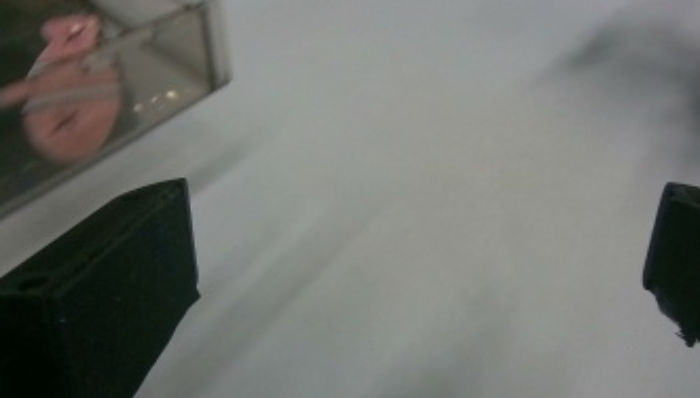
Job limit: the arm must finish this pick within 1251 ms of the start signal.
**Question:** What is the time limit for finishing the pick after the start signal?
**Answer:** The time limit is 1251 ms.

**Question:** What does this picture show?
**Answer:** Two black gripper fingers are over a pale surface, with part of a clear box and something pink at the top left.

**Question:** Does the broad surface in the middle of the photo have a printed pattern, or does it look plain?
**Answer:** It looks plain, with only soft, blurry darker streaks like shadows.

**Question:** Report the depth value at the spot at (459,66). [cm]
**Answer:** Roughly 28.3 cm.

**Question:** distance from camera to the box seen at (197,30)? [cm]
**Answer:** Roughly 12.8 cm.

**Question:** does the spot at (263,299) exceed 7 cm in distance from the camera
**Answer:** Yes.

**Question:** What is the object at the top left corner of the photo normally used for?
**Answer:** It is a container, normally used for holding or storing things.

**Question:** More than 20 cm between the camera and the spot at (424,119)?
**Answer:** Yes.

